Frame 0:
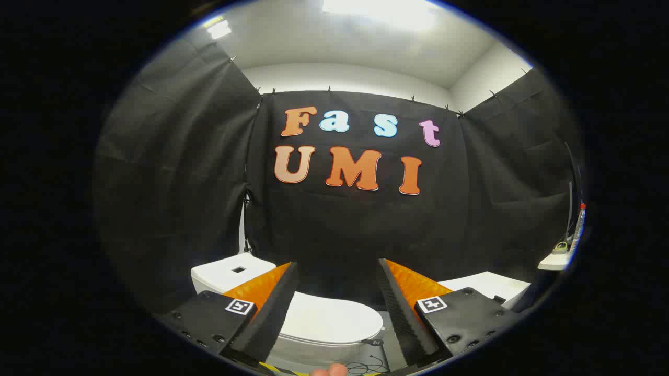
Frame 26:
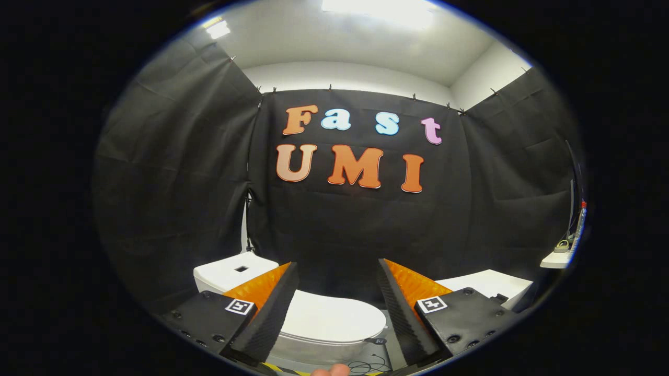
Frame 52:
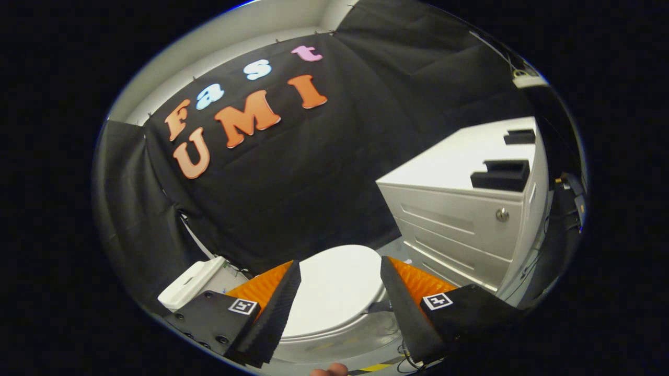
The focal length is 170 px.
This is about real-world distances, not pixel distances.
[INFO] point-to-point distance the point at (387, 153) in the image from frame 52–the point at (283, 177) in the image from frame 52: 2.3 ft
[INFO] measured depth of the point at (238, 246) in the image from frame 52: 3.6 ft
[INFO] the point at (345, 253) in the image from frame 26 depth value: 4.0 ft
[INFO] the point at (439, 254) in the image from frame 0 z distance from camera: 3.7 ft
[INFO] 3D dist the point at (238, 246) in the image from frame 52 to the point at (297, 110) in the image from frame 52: 3.9 ft
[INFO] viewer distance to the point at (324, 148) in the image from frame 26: 4.1 ft
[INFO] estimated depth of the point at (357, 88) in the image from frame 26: 4.7 ft
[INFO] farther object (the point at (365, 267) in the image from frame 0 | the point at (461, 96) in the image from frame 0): the point at (461, 96) in the image from frame 0
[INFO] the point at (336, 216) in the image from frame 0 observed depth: 4.0 ft
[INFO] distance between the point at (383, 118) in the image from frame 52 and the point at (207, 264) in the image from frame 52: 4.4 ft
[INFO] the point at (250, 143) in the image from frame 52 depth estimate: 2.9 ft
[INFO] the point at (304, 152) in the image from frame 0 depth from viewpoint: 4.2 ft
